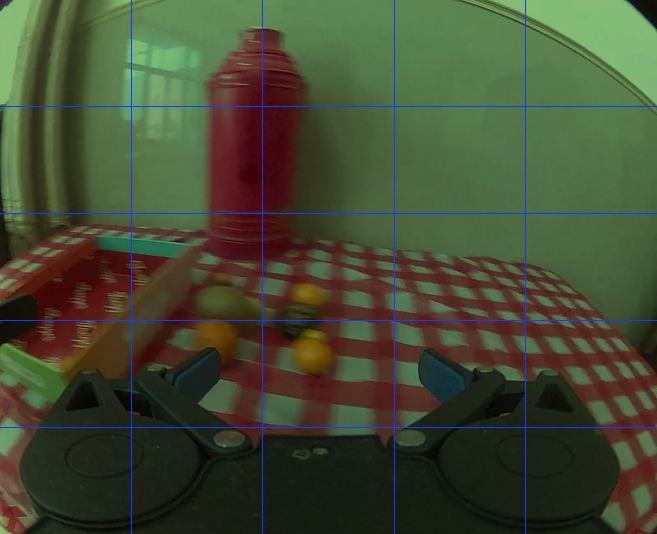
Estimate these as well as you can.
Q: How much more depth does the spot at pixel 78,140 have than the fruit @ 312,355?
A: 27.6 centimeters
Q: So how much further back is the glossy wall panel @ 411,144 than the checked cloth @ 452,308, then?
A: 13.1 centimeters
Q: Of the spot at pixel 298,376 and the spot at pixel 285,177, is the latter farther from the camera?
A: yes
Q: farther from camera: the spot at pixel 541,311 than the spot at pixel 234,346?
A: yes
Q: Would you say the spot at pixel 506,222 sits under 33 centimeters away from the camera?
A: no
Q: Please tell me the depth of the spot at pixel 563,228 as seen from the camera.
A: 52.5 centimeters
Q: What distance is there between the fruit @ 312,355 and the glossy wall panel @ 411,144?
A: 43.3 centimeters
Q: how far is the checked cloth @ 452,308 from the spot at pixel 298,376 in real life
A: 22.7 centimeters
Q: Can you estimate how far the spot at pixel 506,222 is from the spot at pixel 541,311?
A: 22.8 centimeters
